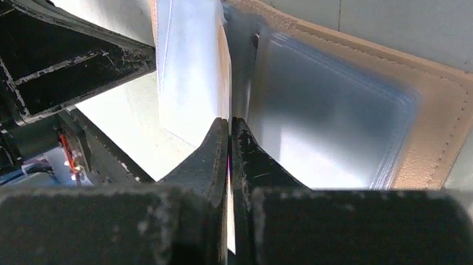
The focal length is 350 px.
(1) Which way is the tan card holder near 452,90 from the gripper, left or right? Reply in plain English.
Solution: For alignment with the tan card holder near 452,90, the direction of travel is right.
